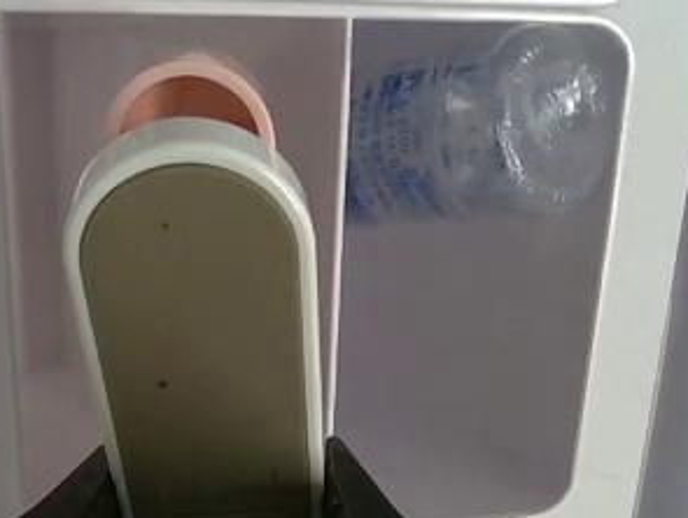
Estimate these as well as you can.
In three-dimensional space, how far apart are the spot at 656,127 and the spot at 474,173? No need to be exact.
~31 centimeters.
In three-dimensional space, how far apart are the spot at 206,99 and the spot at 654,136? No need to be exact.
~35 centimeters.
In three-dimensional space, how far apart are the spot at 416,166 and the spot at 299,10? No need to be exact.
~3 centimeters.
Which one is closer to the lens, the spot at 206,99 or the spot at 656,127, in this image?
The spot at 206,99.
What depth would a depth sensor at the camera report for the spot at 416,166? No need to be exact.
~15 centimeters.
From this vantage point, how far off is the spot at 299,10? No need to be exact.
~15 centimeters.
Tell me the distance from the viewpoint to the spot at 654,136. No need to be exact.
~44 centimeters.
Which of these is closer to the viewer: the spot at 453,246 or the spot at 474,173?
The spot at 474,173.
